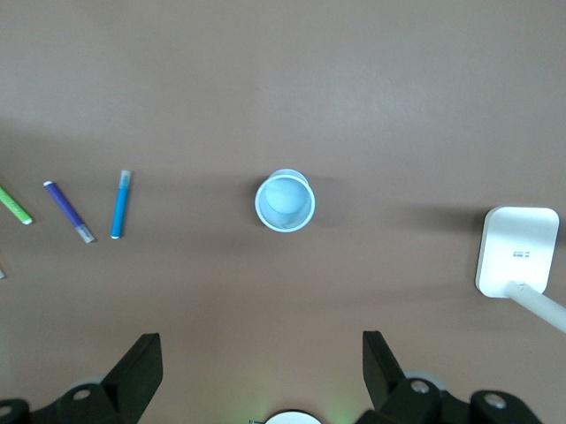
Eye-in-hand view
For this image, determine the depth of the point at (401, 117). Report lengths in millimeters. 574 millimeters.
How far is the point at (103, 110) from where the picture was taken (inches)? 23.6 inches.
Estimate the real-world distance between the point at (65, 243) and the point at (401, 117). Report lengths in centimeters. 66.4 centimeters.
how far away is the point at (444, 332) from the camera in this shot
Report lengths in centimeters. 65.8 centimeters.
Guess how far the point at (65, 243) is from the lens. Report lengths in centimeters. 65.9 centimeters.
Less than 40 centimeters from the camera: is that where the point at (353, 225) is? No.
